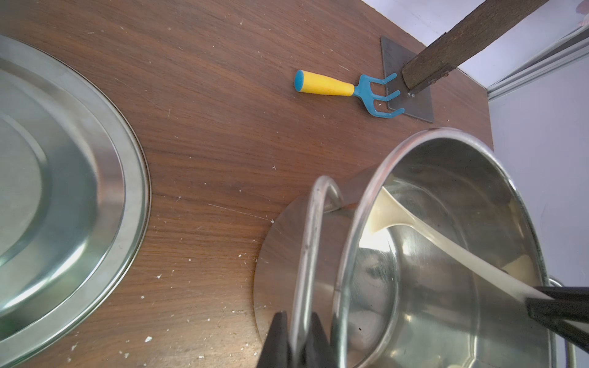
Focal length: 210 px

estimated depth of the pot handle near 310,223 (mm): 91
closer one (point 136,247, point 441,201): point 136,247
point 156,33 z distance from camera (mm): 249
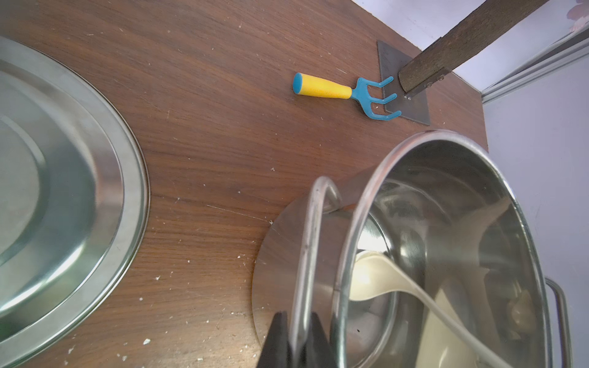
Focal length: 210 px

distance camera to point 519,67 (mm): 616
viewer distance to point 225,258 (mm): 241
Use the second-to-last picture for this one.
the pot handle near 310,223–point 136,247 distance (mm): 199
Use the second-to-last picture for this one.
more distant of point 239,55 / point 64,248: point 239,55
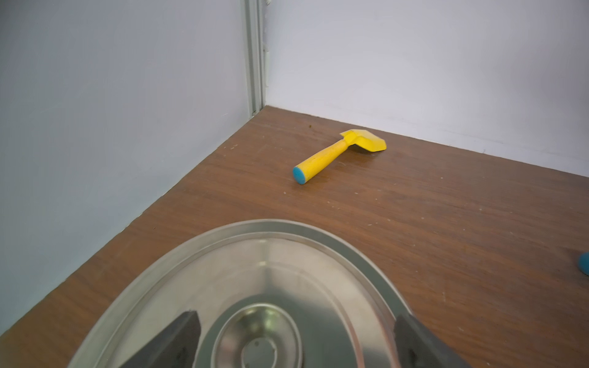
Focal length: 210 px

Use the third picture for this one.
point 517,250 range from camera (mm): 256
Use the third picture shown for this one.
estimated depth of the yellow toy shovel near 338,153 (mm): 369
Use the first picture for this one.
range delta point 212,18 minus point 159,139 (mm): 57
